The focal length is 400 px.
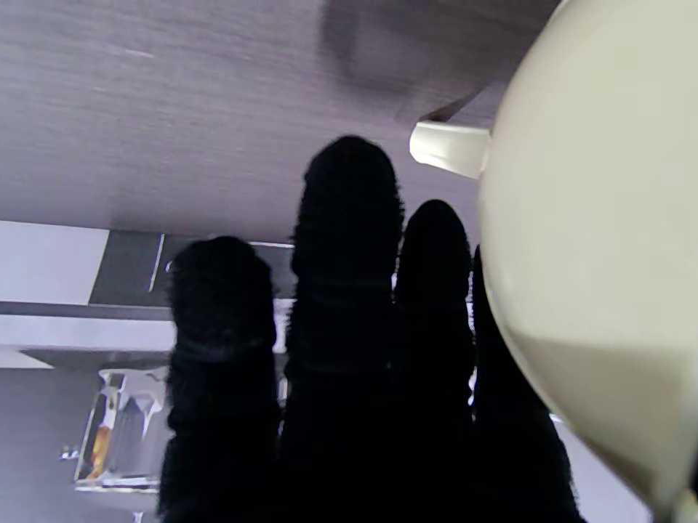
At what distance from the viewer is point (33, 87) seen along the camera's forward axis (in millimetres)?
139

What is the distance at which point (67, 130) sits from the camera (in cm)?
16.8

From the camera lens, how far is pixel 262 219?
27.9cm

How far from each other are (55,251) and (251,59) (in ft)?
0.984

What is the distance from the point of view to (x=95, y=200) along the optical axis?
0.262 m

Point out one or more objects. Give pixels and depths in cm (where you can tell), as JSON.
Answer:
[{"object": "funnel", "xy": [643, 239]}, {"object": "table", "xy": [99, 108], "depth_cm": 14.9}]

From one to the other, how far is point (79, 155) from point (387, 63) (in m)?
0.156

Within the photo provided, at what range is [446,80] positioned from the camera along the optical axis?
11.5cm

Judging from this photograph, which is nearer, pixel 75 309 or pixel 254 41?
pixel 254 41

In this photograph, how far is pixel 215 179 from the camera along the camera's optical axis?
0.212m

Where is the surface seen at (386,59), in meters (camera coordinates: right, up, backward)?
(0.011, 0.056, -0.109)

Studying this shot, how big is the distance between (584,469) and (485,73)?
0.384m

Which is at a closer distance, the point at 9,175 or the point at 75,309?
the point at 9,175

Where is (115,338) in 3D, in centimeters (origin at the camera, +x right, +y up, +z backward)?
(-17.4, -5.8, -31.9)

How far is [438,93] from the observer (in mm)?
122

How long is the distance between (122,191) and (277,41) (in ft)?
0.574

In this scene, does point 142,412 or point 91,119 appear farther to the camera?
point 142,412

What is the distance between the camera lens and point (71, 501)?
0.950 feet
